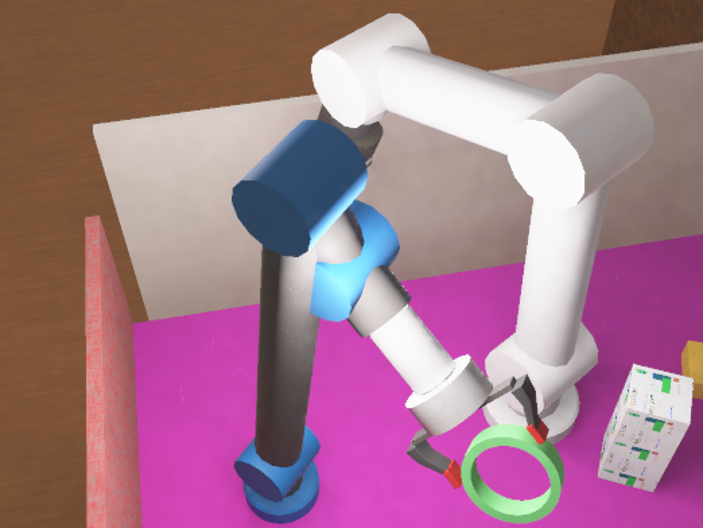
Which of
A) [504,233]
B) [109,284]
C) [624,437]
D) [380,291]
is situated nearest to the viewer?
[380,291]

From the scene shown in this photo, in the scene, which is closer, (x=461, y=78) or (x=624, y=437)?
(x=461, y=78)

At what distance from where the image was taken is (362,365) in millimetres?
1381

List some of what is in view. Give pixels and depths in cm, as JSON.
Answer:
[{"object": "box", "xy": [645, 427], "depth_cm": 113.5}, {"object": "block", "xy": [699, 368], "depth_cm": 133.0}]

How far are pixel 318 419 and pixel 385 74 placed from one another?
0.53 meters

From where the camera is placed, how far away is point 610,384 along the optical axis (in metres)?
1.36

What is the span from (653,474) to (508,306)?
36.0 cm

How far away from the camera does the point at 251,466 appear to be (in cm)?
112.8

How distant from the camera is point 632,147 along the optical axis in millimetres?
933

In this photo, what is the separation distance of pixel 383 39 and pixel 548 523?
0.67 m

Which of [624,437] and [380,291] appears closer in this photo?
[380,291]

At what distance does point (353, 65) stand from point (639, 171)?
0.94 meters

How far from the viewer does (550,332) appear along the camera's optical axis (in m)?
1.13

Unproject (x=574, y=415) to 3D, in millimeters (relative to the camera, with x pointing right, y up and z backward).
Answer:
(318, -216, -1282)

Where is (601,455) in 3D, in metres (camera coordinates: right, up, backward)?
(0.353, -0.271, -1.271)

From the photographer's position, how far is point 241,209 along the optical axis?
2.424 ft

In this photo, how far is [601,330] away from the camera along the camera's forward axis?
142.2cm

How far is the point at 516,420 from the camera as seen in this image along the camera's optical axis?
1276mm
